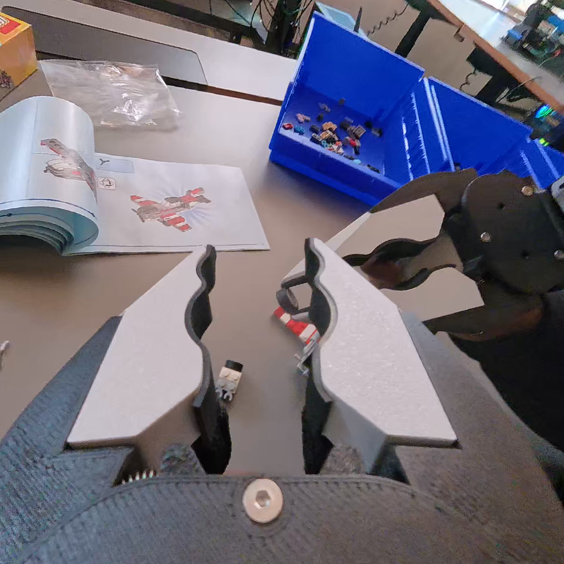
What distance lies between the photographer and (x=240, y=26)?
5.308 feet

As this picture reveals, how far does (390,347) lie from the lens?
0.275 feet

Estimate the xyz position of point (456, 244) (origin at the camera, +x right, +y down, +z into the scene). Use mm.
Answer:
(103, -23, 201)

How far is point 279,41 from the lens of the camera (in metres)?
1.592

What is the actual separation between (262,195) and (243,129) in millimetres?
127

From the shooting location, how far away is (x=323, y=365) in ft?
0.257

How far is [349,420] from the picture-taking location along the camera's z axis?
2.68 inches

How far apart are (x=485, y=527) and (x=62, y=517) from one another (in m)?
0.066

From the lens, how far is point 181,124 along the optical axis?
0.414 meters

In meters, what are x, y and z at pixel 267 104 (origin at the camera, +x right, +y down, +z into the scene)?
(-0.026, -0.284, 0.520)

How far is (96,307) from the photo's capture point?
0.252m

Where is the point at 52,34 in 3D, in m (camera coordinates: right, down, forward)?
(-0.301, -0.324, 0.406)

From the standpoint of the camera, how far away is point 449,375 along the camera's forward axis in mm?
78

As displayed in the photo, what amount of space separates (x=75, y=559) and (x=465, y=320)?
184 millimetres

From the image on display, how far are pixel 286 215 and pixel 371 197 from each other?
0.131m

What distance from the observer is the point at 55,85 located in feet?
1.174

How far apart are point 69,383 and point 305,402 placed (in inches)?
9.20
